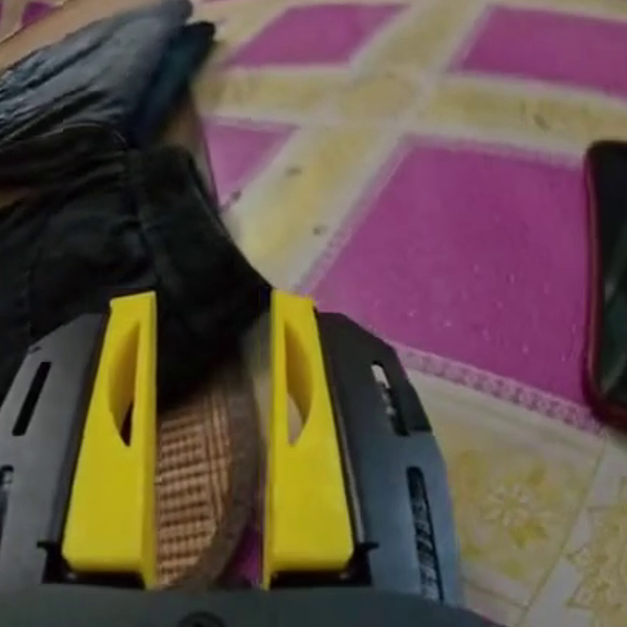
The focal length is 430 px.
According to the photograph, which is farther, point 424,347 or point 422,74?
point 422,74

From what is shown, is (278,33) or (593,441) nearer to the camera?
(593,441)

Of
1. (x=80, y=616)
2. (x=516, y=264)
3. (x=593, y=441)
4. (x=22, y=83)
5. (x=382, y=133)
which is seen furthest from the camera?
(x=22, y=83)

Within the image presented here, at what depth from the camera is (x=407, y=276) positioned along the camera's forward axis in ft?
0.862

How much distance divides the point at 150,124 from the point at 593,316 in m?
0.401

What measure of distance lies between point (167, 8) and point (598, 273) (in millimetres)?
564

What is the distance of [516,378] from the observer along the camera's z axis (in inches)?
8.48

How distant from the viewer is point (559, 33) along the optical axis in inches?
14.40

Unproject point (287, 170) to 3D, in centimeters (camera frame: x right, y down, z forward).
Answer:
(-1.9, -11.6, 34.3)

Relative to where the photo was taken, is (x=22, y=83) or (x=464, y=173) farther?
(x=22, y=83)

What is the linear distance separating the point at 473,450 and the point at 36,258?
36.0 cm

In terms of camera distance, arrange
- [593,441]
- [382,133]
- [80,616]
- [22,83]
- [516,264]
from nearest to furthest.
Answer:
[80,616]
[593,441]
[516,264]
[382,133]
[22,83]

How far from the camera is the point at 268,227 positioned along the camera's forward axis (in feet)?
1.027

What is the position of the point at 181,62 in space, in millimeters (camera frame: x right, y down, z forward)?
(-147, -303, 450)

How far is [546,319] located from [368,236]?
0.400 feet

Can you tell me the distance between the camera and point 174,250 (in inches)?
10.49

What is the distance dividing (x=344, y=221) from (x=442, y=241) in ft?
0.227

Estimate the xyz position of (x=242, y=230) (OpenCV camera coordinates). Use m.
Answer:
(-0.052, -0.062, 0.317)

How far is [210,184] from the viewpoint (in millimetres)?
357

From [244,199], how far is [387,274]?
138 millimetres

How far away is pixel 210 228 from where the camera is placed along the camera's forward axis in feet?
0.885

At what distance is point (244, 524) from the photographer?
19.6 centimetres

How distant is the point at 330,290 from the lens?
10.64 inches
